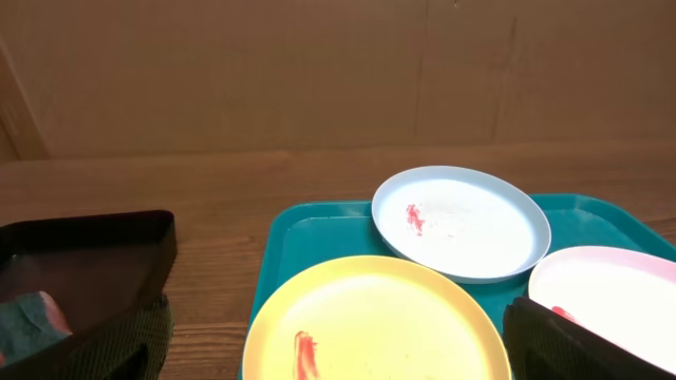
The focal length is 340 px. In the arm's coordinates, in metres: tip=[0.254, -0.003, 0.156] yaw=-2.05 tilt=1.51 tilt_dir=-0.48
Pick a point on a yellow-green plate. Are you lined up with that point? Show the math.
Yellow-green plate: pixel (370, 318)
Going straight down, the gripper lands: below the image
Error right in the image ≈ 0.026 m
Error up in the image ≈ 0.132 m
Image right, in the arm's axes = (cos(yaw), sin(yaw)) = (cos(-2.05), sin(-2.05)) = (-0.461, -0.887)
Image up, in the arm's axes = (-sin(yaw), cos(yaw)) = (0.887, -0.461)
Move = error right * image right + error up * image up = 0.026 * (-0.461, -0.887) + 0.132 * (0.887, -0.461) = (0.105, -0.084) m
Goal = tip + move = (0.254, -0.003) + (0.105, -0.084) = (0.359, -0.087) m
Distance to move = sqrt(0.105^2 + (-0.084)^2) = 0.134 m
Lined up (within 0.02 m)? 0.134 >= 0.02, so no
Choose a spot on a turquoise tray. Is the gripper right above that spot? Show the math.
Turquoise tray: pixel (322, 231)
Going straight down, the gripper lands: below the image
Error right in the image ≈ -0.019 m
Error up in the image ≈ 0.255 m
Image right, in the arm's axes = (cos(yaw), sin(yaw)) = (cos(-2.05), sin(-2.05)) = (-0.461, -0.887)
Image up, in the arm's axes = (-sin(yaw), cos(yaw)) = (0.887, -0.461)
Move = error right * image right + error up * image up = -0.019 * (-0.461, -0.887) + 0.255 * (0.887, -0.461) = (0.235, -0.101) m
Goal = tip + move = (0.254, -0.003) + (0.235, -0.101) = (0.489, -0.104) m
Distance to move = sqrt(0.235^2 + (-0.101)^2) = 0.256 m
Lined up (within 0.02 m)? 0.256 >= 0.02, so no
